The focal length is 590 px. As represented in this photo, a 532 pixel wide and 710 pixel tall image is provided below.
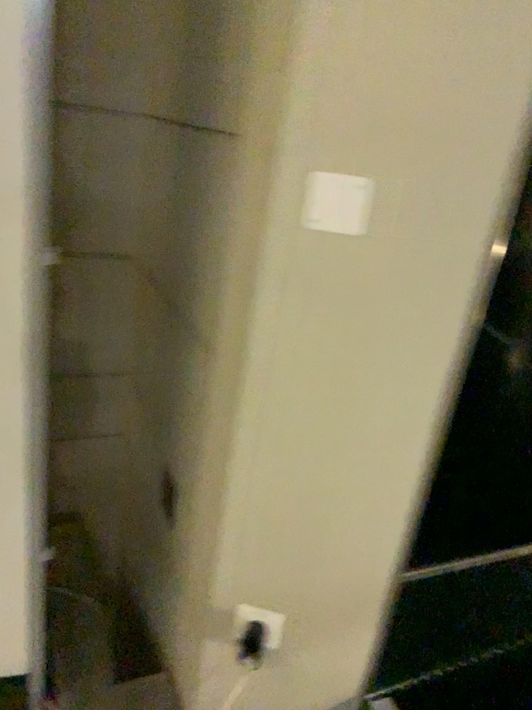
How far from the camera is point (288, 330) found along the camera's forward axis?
0.96 metres

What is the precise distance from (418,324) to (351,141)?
1.01 ft

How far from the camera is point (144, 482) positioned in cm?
175

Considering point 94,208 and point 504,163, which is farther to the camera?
point 94,208

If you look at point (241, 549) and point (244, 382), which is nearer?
point (244, 382)

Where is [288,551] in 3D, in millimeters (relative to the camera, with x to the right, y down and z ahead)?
(44, 385, 1105)

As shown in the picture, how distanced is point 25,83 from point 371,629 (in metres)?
1.20

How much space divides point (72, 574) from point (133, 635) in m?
0.23

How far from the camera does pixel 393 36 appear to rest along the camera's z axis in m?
0.80

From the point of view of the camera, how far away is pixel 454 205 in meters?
0.88

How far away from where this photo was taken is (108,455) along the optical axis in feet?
5.93

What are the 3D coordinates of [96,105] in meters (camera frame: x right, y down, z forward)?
(-0.38, -0.55, 1.34)

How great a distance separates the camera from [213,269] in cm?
102

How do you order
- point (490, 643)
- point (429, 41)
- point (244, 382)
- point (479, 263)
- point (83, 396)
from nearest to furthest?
1. point (429, 41)
2. point (479, 263)
3. point (244, 382)
4. point (490, 643)
5. point (83, 396)

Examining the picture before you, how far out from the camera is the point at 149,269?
1514mm

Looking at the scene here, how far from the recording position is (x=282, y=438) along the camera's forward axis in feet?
3.41

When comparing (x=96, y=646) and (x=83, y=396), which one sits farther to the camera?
(x=83, y=396)

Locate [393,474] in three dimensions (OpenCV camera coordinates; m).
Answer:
(0.23, 0.23, 1.05)

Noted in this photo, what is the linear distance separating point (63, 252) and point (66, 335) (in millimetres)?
357

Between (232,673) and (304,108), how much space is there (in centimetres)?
107

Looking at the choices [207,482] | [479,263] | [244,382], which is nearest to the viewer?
[479,263]

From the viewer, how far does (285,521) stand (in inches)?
42.7

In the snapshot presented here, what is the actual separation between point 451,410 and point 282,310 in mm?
364
